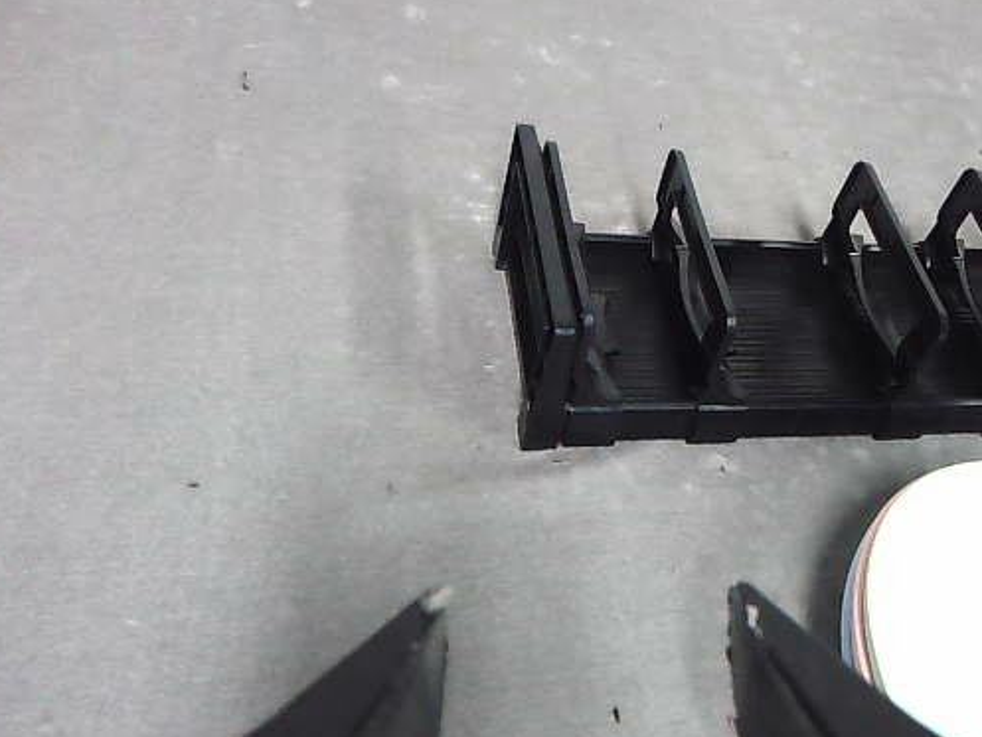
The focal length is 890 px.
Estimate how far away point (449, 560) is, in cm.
34.3
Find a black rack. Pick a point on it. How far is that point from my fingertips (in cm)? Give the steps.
Where the fingertips would meet: pixel (596, 615), depth: about 12.3 cm
Black rack: pixel (674, 330), depth: about 42.7 cm
Ahead = object depth - fingertip depth = 42.7 - 12.3 = 30.4 cm
Right of the fingertips: about 4.0 cm
Down from the fingertips: about -6.3 cm
Distance = sqrt(ahead^2 + right^2 + down^2) = sqrt(30.4^2 + 4.0^2 + (-6.3)^2) = 31.3 cm
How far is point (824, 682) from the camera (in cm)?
9.2
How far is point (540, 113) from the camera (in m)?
0.52
